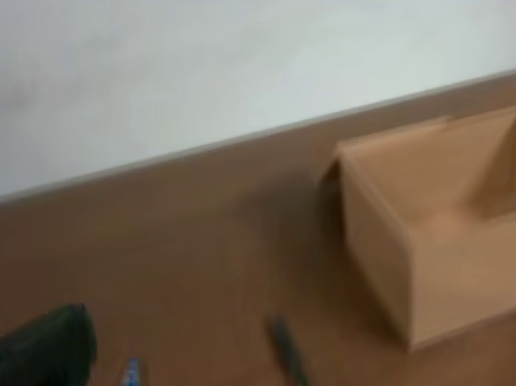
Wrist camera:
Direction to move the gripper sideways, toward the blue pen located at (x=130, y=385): left.
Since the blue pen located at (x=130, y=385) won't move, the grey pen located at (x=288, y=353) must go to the left in the image to meet it.
